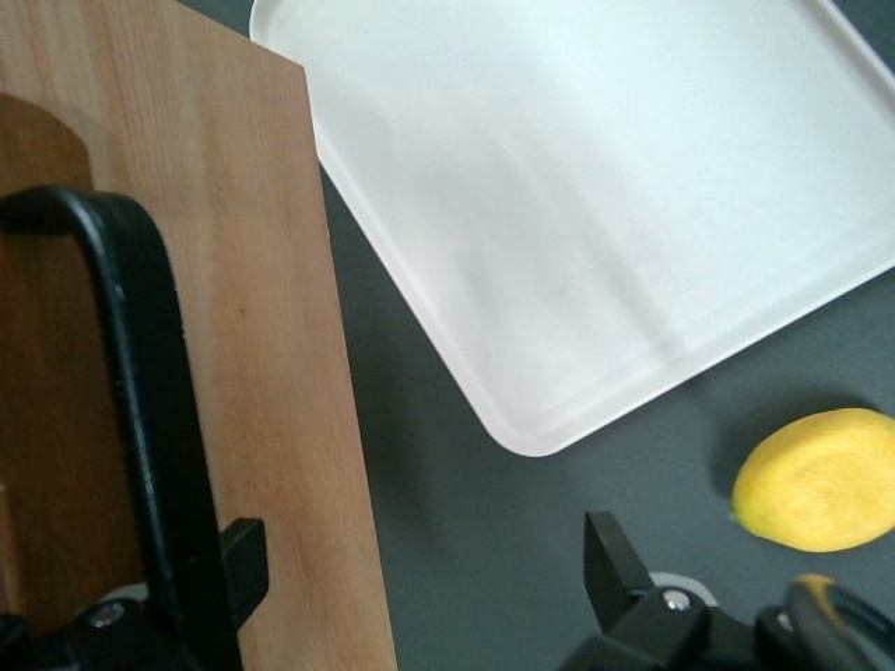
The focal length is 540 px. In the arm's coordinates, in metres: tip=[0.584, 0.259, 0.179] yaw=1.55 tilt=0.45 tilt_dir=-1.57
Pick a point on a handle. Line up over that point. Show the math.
Handle: at (140, 406)
Going straight down, the gripper lands at: (580, 382)
Gap right in the picture ~ -0.018 m
Gap up in the picture ~ 0.049 m (measured parallel to the ground, though from here the point appears below the landing spot)
Picture right, in the arm's axes = (cos(yaw), sin(yaw)) = (cos(1.55), sin(1.55)) = (0.021, 1.000)
Picture up, in the arm's axes = (-sin(yaw), cos(yaw)) = (-1.000, 0.021)
Move = gap right * picture right + gap up * picture up = -0.018 * (0.021, 1.000) + 0.049 * (-1.000, 0.021) = (-0.049, -0.017) m
Goal = tip + move = (0.584, 0.259) + (-0.049, -0.017) = (0.535, 0.242) m
Length of the move = sqrt((-0.049)**2 + (-0.017)**2) = 0.052 m
Lined up before the move (within 0.02 m)? 0.052 >= 0.02, so no
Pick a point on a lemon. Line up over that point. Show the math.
Lemon: at (820, 480)
Going straight down, the gripper lands at: (580, 382)
Gap right in the picture ~ 0.120 m
Gap up in the picture ~ -0.029 m
Picture right, in the arm's axes = (cos(yaw), sin(yaw)) = (cos(1.55), sin(1.55)) = (0.021, 1.000)
Picture up, in the arm's axes = (-sin(yaw), cos(yaw)) = (-1.000, 0.021)
Move = gap right * picture right + gap up * picture up = 0.120 * (0.021, 1.000) + (-0.029) * (-1.000, 0.021) = (0.032, 0.119) m
Goal = tip + move = (0.584, 0.259) + (0.032, 0.119) = (0.616, 0.378) m
Length of the move = sqrt(0.032**2 + 0.119**2) = 0.123 m
Lined up before the move (within 0.02 m)? 0.123 >= 0.02, so no
